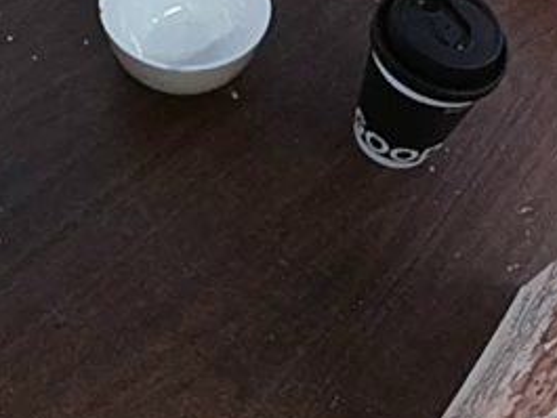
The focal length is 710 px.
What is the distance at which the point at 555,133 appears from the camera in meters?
0.53

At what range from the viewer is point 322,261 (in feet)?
1.50

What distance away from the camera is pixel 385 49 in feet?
1.32

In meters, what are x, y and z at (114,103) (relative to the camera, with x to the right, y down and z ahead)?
(-0.116, -0.074, 0.488)

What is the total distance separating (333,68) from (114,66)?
0.541 ft

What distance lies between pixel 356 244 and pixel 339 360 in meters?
0.08

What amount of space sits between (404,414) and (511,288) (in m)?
0.12

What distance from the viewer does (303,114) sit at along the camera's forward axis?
506 millimetres

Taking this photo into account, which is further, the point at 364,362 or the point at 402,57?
the point at 364,362

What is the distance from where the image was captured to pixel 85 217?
0.45 m

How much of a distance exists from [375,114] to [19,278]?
0.25 meters

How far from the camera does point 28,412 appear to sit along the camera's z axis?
386 mm

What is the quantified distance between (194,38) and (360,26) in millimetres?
139

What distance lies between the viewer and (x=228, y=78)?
0.48 m

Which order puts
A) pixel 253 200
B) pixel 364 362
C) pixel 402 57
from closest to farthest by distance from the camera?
pixel 402 57 < pixel 364 362 < pixel 253 200

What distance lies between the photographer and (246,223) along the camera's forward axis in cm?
46.2

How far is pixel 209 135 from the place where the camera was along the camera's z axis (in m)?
0.49

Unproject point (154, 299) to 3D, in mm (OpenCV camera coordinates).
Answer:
(-76, 56, 430)

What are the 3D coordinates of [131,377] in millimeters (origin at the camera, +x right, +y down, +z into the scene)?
(-86, 100, 406)

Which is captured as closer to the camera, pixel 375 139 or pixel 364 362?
pixel 364 362

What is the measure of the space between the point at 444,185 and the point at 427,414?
0.539ft

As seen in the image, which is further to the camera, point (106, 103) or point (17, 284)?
point (106, 103)

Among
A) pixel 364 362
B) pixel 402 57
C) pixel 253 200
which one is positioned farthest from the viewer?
pixel 253 200
